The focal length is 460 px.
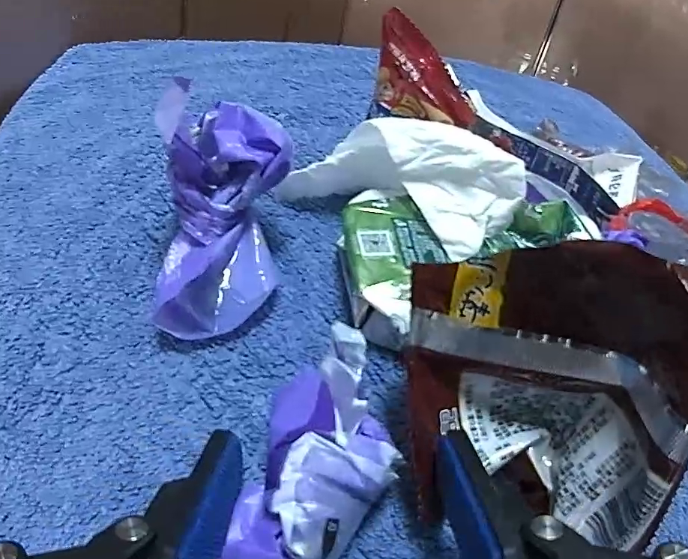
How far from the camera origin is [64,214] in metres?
0.193

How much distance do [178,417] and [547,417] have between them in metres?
0.110

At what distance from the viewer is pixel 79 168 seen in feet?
0.726

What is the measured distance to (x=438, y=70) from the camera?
0.188 metres

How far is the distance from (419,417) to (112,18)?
452 millimetres

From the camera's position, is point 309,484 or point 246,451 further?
point 246,451

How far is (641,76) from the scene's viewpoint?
79.4 cm

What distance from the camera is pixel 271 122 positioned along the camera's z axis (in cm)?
17.5

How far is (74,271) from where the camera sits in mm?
170

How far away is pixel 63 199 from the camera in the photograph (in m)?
0.201

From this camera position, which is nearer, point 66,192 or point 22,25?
point 66,192

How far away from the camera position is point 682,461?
7.1 centimetres

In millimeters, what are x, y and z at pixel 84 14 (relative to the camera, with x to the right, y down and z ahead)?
(-232, -247, 319)

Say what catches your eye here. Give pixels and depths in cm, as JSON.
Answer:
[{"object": "purple wad", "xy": [306, 512], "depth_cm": 9.7}]

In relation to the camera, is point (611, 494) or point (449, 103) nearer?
point (611, 494)

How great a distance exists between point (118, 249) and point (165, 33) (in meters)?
0.386

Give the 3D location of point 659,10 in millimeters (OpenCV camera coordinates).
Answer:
(660, -587, 677)

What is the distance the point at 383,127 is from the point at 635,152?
40.0cm
